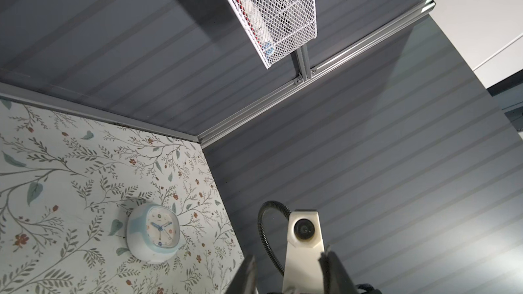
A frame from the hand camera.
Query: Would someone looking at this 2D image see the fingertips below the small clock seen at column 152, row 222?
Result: Yes.
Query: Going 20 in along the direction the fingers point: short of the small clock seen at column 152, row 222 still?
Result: No.
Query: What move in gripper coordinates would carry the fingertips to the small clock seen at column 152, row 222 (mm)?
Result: Left by 253 mm, down by 230 mm, forward by 247 mm.
